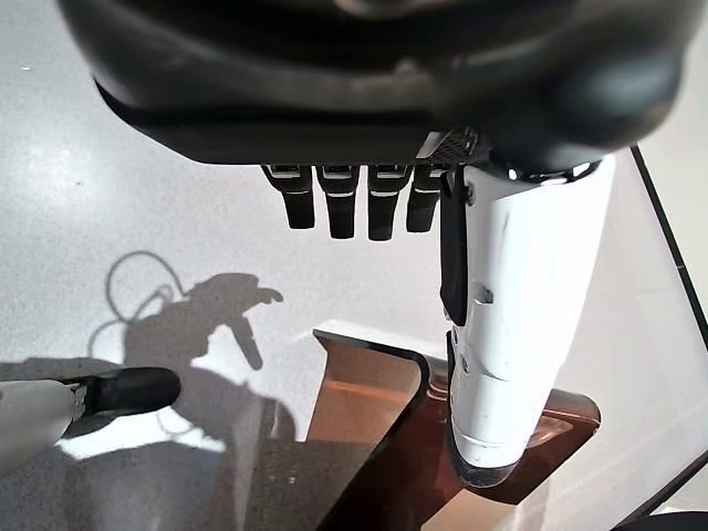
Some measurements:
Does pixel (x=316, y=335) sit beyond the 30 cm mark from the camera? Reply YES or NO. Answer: YES.
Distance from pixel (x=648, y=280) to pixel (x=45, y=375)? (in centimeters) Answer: 146.6 cm or so.
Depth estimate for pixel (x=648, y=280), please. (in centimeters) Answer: I'd estimate 112.2 cm.
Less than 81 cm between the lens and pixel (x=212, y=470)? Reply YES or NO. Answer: YES.
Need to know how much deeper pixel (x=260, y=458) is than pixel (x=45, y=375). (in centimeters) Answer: About 8.0 cm further away.
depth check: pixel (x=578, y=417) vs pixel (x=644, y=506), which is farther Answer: I'd go with pixel (x=644, y=506).
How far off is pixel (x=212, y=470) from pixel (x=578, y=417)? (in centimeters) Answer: Close to 47.7 cm.
